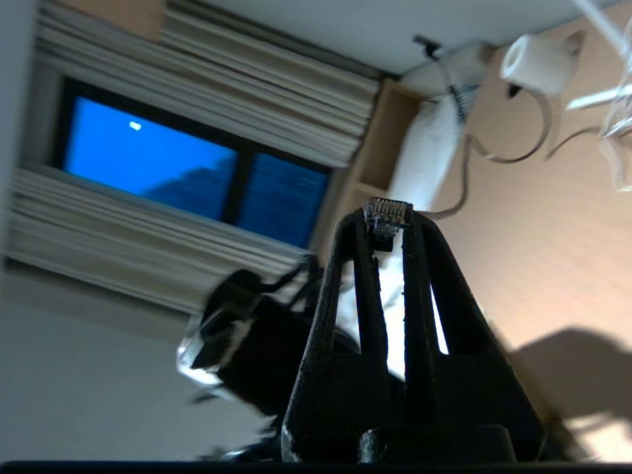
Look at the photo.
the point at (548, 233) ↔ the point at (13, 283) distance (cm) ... 300.4
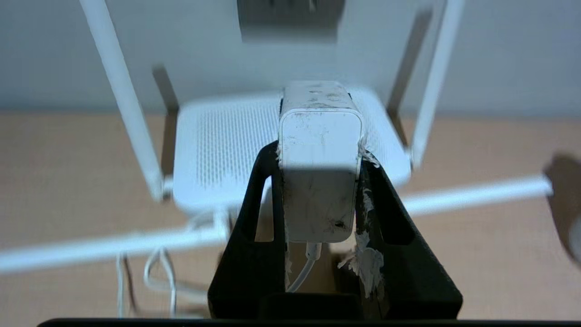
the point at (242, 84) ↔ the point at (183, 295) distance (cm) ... 23.7
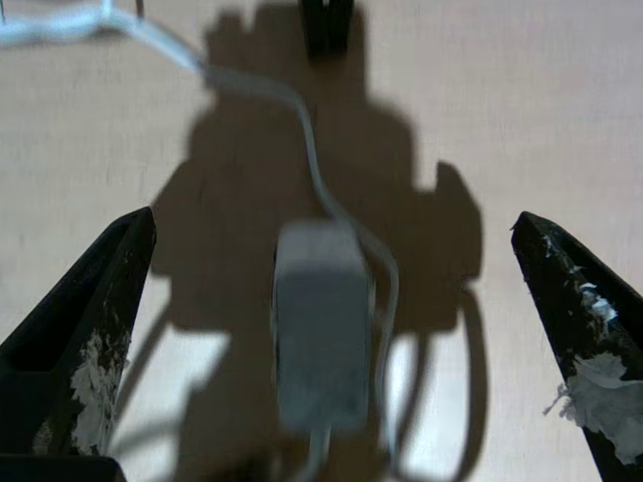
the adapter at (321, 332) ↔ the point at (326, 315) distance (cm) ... 0.5
